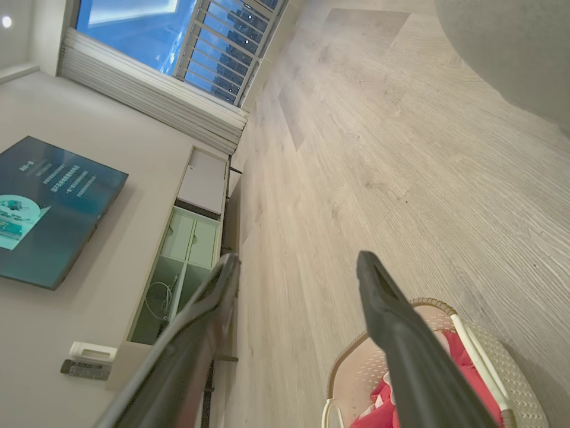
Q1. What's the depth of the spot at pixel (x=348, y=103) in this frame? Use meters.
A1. Looks like 1.27 metres.

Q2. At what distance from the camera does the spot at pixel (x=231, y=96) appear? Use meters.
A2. Roughly 3.83 metres from the viewpoint.

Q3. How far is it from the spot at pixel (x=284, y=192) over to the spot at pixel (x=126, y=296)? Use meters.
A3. Just about 1.06 metres.

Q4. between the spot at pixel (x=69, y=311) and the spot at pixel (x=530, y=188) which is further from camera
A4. The spot at pixel (x=69, y=311) is the more distant one.

